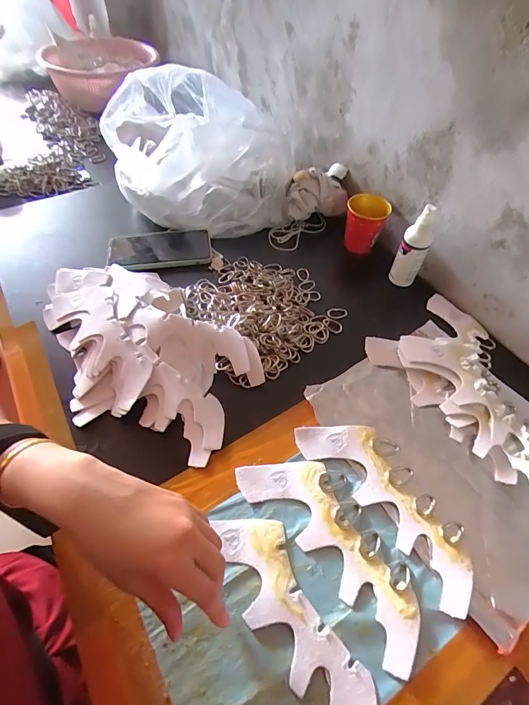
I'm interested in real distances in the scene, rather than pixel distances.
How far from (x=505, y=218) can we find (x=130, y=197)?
56.0 cm

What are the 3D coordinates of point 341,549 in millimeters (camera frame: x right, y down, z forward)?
(75, 190, 364)

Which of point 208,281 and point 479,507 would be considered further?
point 208,281

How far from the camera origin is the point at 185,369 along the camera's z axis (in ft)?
1.509

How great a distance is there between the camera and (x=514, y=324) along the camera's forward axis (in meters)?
0.510

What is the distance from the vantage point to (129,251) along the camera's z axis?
23.42 inches

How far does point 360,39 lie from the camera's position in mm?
539

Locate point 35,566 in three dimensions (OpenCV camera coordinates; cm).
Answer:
(-27.2, 25.4, 44.6)

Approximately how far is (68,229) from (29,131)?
377 millimetres

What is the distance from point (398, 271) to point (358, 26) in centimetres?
34.7

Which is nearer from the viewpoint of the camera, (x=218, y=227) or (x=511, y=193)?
(x=511, y=193)

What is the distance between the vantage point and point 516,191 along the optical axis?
0.440m

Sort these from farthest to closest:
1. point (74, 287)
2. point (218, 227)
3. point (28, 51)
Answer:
point (28, 51)
point (218, 227)
point (74, 287)

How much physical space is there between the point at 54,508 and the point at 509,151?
0.583m

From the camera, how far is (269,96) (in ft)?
2.603

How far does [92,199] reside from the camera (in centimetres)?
71.2

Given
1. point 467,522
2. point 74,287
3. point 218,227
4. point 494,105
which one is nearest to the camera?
point 467,522

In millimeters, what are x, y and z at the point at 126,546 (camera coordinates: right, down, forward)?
(-96, 136, 263)

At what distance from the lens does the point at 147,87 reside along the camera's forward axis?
601 mm

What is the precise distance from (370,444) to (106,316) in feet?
1.178

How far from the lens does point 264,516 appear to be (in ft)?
1.258

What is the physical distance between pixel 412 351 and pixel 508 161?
24.7 centimetres

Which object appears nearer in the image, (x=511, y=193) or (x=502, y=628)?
(x=502, y=628)
